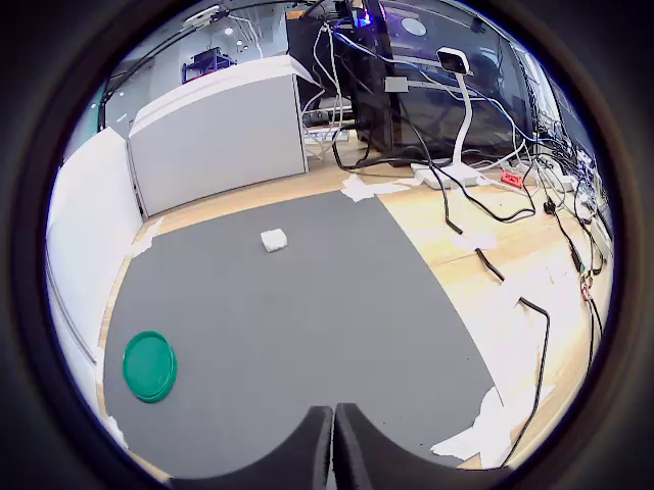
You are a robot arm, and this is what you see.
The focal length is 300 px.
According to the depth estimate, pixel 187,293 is two hundred seventy-four millimetres from the camera.
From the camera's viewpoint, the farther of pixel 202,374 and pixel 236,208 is pixel 236,208.
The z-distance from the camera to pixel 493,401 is one hundred thirty-nine millimetres.
